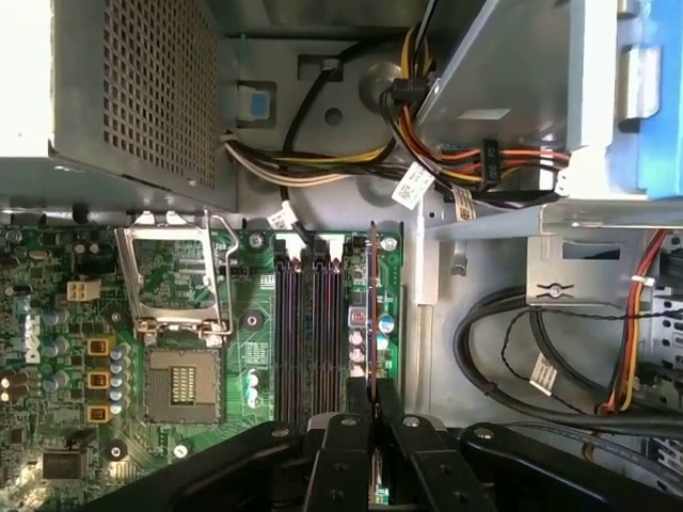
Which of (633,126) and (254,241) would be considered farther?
(254,241)

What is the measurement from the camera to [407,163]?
9.26 inches

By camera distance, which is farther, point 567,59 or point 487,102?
point 487,102

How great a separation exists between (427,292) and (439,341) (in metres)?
0.033

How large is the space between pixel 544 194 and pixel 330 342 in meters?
0.137

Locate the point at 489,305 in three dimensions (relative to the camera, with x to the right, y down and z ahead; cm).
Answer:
(8.2, 2.5, 23.5)

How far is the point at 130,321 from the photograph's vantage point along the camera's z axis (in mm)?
232

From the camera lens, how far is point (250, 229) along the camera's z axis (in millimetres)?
230

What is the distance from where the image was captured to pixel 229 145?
0.704ft

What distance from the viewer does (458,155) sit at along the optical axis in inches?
8.13

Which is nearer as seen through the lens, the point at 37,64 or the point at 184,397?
the point at 37,64

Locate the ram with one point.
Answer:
[374, 308]

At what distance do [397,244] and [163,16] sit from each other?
0.485 feet

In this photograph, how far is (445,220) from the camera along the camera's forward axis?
9.22 inches

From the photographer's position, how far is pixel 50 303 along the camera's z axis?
0.760 ft

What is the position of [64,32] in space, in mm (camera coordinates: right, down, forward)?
(-59, -49, 89)

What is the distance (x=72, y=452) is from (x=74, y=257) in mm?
109

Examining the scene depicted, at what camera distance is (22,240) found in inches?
9.05
